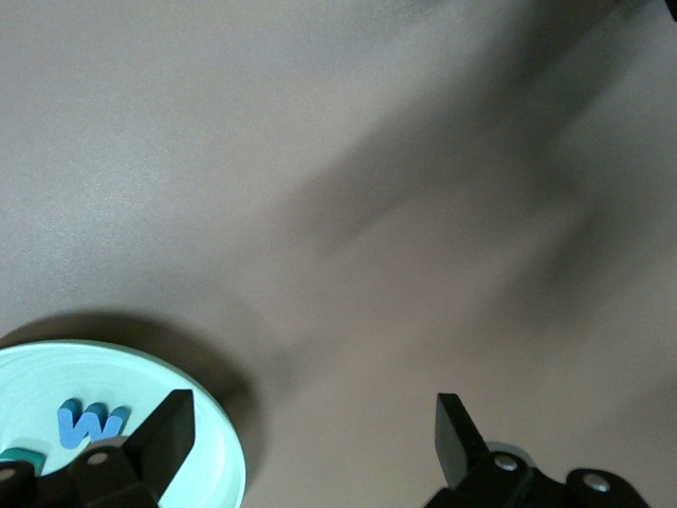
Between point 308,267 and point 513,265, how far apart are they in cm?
13.8

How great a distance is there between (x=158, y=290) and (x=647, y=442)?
0.41 metres

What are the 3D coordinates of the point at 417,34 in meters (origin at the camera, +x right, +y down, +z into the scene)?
(0.041, -0.122, 0.222)

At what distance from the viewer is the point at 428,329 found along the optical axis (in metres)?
0.28

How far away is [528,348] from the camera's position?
301 millimetres

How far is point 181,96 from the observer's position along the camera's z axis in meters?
0.22

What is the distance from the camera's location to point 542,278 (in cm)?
28.3

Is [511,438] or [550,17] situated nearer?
[550,17]

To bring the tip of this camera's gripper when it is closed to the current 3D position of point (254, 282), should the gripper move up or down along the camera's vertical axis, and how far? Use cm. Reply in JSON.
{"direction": "up", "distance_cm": 4.8}

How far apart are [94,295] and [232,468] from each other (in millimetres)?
147

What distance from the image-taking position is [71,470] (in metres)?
0.10

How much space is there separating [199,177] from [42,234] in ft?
0.31

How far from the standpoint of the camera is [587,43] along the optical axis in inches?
9.27

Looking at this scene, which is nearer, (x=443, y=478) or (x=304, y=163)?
(x=304, y=163)

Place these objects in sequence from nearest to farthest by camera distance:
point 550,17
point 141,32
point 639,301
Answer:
point 141,32
point 550,17
point 639,301

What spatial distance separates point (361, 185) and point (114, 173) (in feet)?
0.45

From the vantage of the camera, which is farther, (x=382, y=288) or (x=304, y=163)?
(x=382, y=288)

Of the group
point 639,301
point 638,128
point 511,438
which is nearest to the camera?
point 638,128

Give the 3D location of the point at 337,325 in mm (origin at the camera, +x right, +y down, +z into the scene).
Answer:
(-3, 44, 273)

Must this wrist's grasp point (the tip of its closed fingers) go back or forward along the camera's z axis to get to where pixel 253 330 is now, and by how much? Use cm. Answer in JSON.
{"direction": "forward", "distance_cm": 10.2}

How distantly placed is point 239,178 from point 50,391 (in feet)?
0.60

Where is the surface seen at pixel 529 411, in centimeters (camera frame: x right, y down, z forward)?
(14.8, 12.0, 32.0)

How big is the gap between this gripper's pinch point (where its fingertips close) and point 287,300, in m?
0.11

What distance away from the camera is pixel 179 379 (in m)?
0.24

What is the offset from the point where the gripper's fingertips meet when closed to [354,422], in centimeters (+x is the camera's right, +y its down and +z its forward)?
(2.0, 5.9, 13.7)

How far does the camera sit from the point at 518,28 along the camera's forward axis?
228mm

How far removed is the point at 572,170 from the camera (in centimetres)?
26.0
